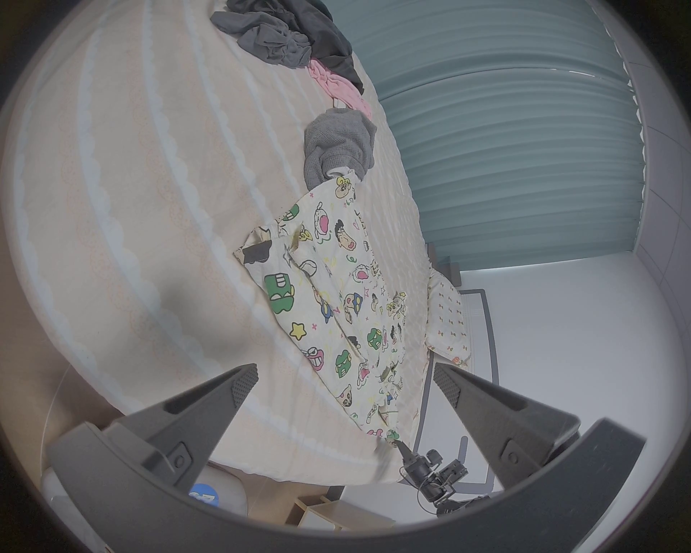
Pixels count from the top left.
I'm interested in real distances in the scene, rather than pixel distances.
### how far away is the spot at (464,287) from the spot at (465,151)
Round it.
About 1.16 m.

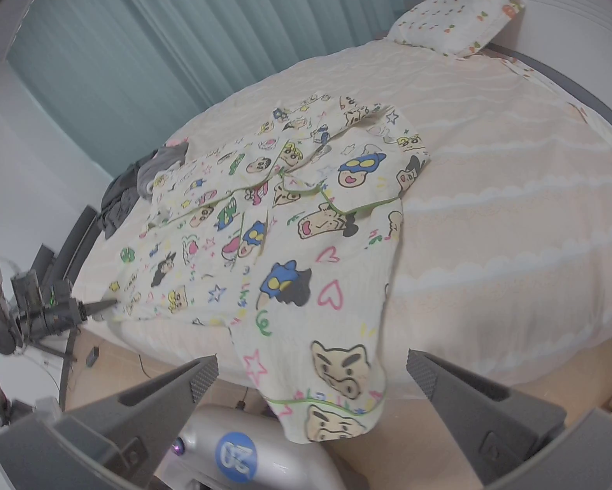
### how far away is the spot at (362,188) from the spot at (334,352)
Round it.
About 0.14 m.

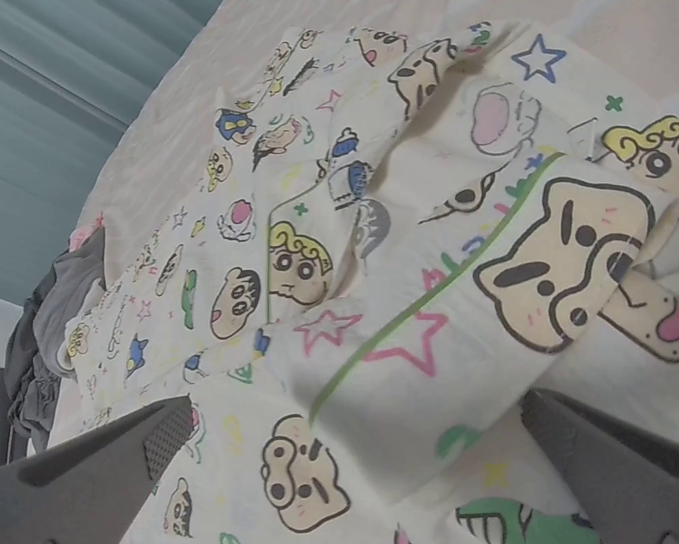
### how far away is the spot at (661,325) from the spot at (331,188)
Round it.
About 0.15 m.

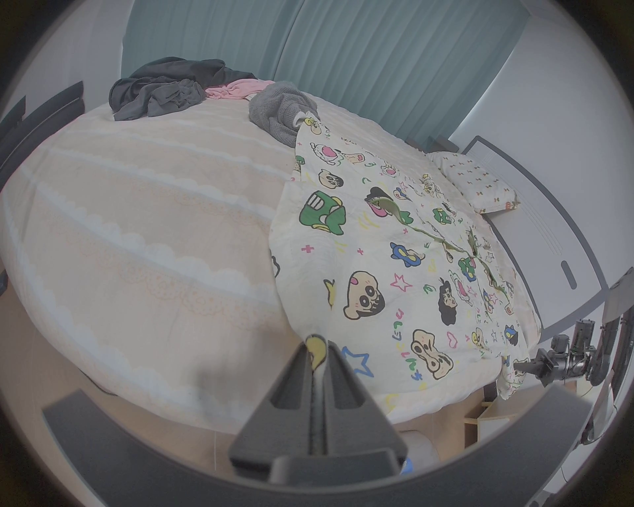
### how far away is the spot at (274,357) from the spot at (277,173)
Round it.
About 0.20 m.

